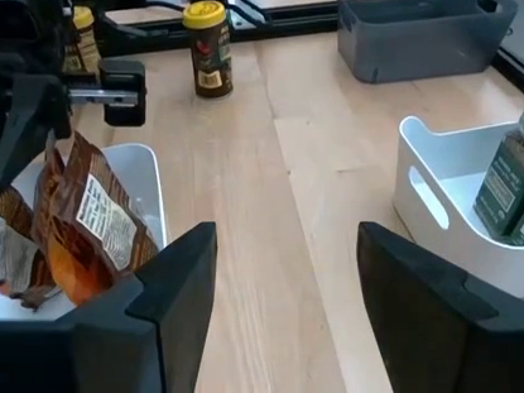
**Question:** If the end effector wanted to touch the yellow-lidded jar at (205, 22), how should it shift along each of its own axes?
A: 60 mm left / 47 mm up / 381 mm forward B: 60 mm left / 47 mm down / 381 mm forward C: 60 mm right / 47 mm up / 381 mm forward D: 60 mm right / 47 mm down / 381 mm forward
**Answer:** A

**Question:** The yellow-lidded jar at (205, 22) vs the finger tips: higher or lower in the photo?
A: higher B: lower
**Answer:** A

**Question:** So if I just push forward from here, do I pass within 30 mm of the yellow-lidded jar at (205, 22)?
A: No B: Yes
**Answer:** A

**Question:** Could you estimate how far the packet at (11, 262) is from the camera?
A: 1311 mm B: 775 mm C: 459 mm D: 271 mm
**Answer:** D

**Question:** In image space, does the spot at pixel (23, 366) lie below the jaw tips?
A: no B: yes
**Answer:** B

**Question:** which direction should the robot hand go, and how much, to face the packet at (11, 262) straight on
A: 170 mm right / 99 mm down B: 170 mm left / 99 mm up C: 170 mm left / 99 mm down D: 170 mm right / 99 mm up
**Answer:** C

